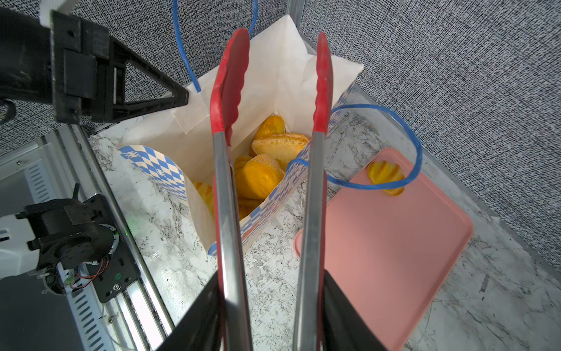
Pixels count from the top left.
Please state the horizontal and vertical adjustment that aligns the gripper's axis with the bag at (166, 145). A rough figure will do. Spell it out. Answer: left one hundred twenty-six millimetres / up three millimetres
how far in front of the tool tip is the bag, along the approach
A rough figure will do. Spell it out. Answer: one hundred sixty-six millimetres
